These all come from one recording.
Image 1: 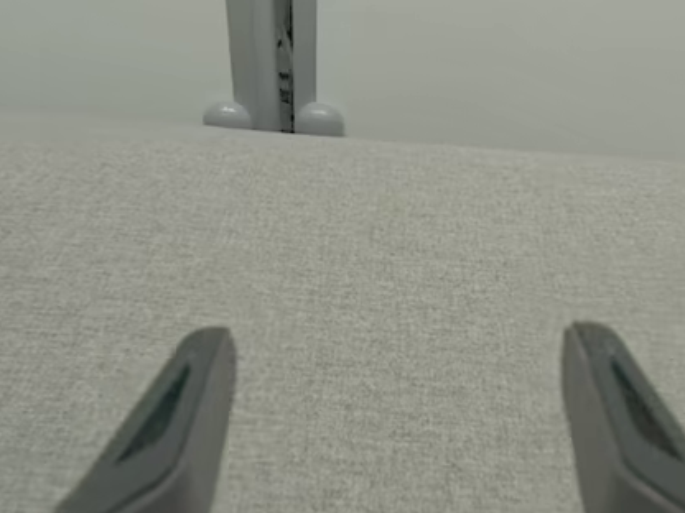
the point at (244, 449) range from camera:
20.5 cm
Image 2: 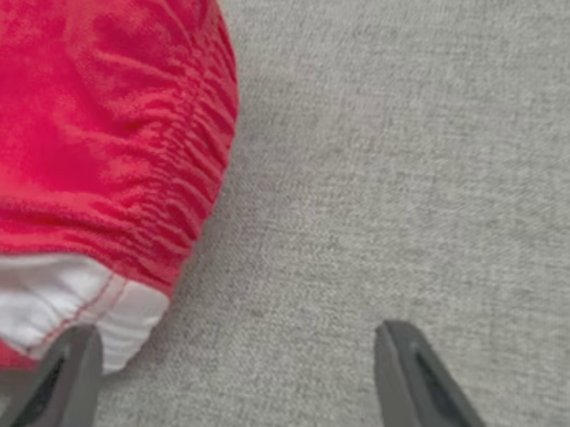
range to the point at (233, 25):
19.2 cm
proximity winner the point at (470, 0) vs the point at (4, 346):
the point at (4, 346)
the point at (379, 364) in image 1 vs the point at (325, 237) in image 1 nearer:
the point at (379, 364) in image 1
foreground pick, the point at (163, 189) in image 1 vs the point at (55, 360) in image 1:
the point at (55, 360) in image 1
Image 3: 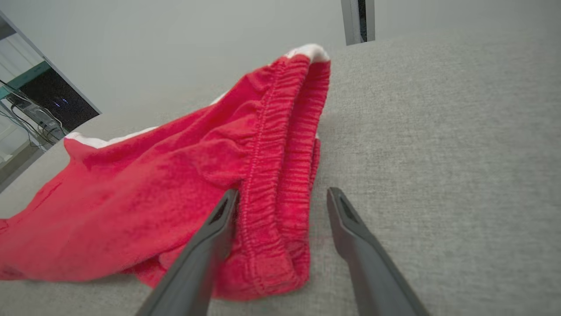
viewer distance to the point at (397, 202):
9.9 cm
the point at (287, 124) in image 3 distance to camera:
10.2 cm
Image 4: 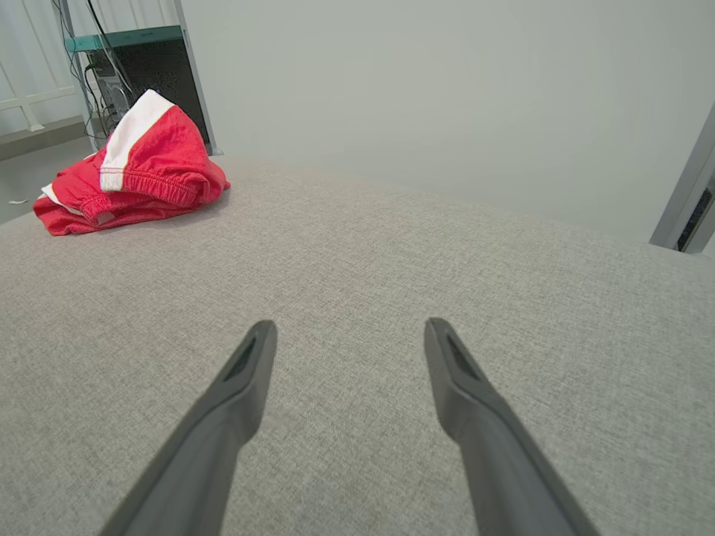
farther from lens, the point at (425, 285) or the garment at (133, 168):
the garment at (133, 168)
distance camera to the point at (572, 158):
47.6 cm
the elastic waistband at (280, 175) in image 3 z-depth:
10.0 cm
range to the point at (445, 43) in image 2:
17.8 cm
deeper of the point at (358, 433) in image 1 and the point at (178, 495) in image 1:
the point at (358, 433) in image 1
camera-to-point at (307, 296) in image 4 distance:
22.2 cm
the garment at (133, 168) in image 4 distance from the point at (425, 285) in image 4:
25.5 cm
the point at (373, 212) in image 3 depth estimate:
9.9 cm
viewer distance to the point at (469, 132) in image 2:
15.4 cm
